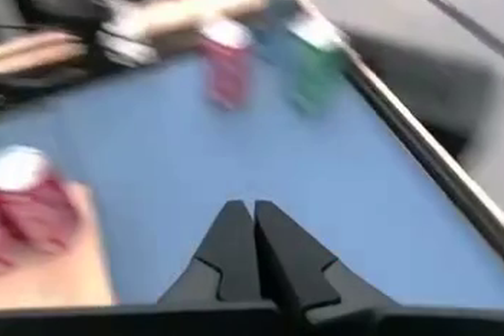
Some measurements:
**Which direction, left or right, would the red can at pixel [226, 41] need to go to end up on the other side of the green aluminium soda can at pixel [316, 59] as seen by the camera?**
Right

**Cutting the photo along a vertical line between the green aluminium soda can at pixel [316, 59] and the red can at pixel [226, 41], which half, right or left, would the red can at pixel [226, 41] end up in?**
Left

